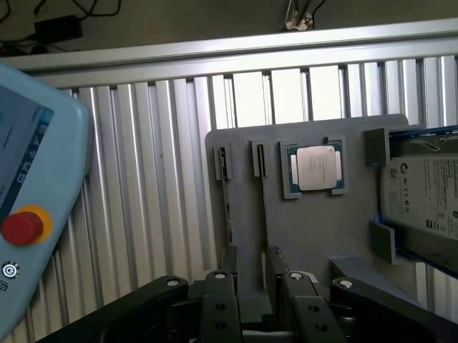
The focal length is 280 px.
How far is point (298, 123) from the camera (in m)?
0.287
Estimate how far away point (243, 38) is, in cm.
28.9
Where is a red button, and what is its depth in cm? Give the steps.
Pixel: (21, 228)
Edge pixels: (22, 212), (22, 245)
Size in the image = 245 − 212 = 33 px
Physical size ≈ 2.9 cm
Distance = focal length × physical size / size in the image = 280 × 2.9 / 33 = 24.6 cm
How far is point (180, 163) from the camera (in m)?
0.300
